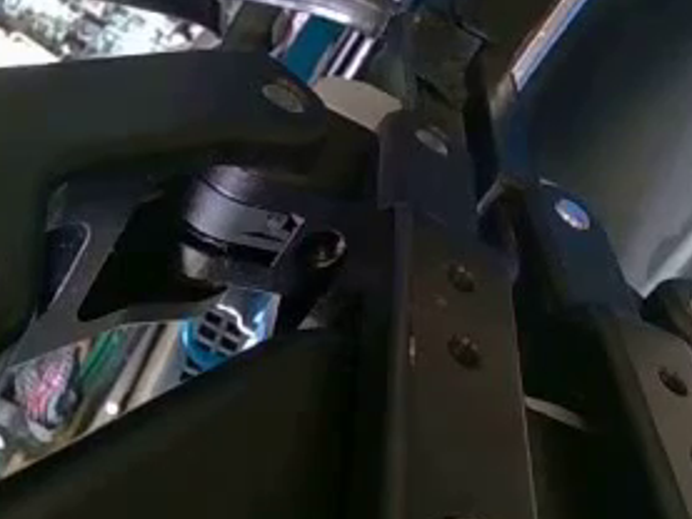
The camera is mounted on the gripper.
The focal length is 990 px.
Prompt: At what distance from the camera does the point at (603,26) appear (mm)? Number only.
Response: 275

Prompt: How far does the point at (563,315) lie from the point of view of this shot (mm)? Number only.
Response: 104

Prompt: What's the camera's distance to the point at (445,333) (mm)? Number only.
Response: 85

